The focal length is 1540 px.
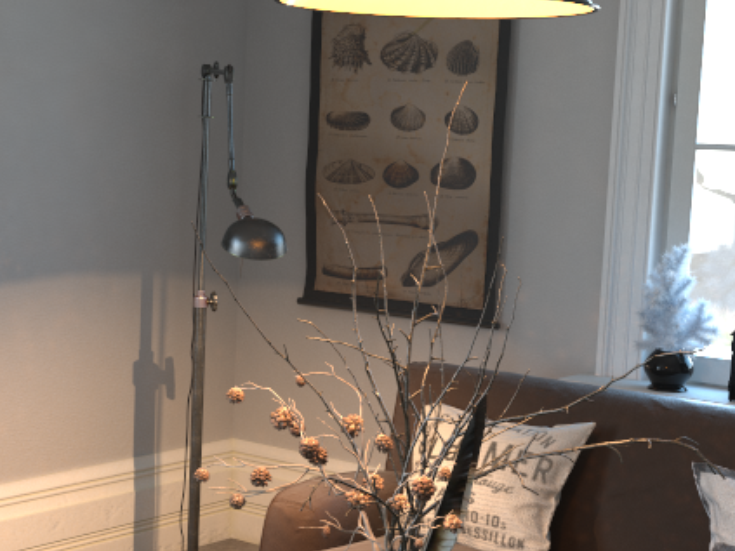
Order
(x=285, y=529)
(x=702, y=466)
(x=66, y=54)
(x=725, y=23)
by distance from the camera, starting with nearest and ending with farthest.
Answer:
(x=702, y=466), (x=285, y=529), (x=725, y=23), (x=66, y=54)

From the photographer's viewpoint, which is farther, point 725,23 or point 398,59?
point 398,59

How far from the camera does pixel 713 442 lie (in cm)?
379

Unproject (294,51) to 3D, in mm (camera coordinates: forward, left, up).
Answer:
(5260, 250, 760)

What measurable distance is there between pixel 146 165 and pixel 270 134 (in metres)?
0.51

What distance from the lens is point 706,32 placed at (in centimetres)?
445

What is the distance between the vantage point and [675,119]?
14.9 feet

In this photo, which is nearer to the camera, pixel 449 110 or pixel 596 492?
pixel 596 492

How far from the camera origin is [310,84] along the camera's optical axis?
17.0ft

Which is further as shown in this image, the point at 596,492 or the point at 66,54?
the point at 66,54

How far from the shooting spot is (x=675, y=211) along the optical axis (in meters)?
4.52

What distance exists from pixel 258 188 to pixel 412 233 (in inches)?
27.2

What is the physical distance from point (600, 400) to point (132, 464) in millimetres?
1782

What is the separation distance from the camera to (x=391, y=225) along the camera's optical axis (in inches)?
197

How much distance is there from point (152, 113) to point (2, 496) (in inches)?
52.5

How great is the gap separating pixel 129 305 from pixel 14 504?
771mm

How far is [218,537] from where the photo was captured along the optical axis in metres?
5.43

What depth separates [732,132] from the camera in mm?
4418

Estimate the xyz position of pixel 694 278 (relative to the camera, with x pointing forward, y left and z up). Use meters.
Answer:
(4.34, -0.90, -0.01)

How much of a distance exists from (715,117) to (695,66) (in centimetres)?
15

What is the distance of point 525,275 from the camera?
4.78 m

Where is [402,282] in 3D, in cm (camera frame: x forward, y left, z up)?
(501, -11, -2)

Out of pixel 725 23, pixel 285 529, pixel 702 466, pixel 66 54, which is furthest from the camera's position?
pixel 66 54
